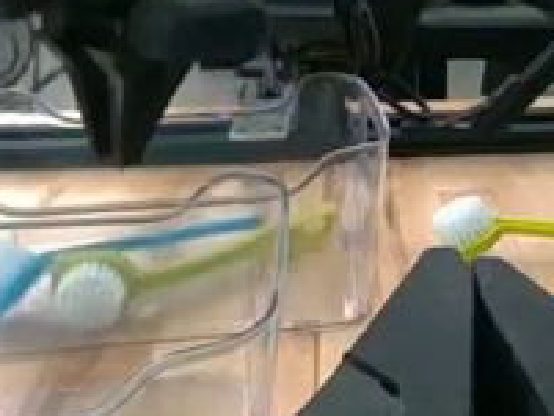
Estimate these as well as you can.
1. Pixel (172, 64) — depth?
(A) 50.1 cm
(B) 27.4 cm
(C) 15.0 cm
(A)
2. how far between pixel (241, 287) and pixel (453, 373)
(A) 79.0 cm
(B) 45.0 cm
(B)
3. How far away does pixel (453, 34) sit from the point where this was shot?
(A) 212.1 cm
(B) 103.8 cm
(B)
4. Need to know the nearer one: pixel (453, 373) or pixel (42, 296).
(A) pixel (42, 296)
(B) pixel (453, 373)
(B)
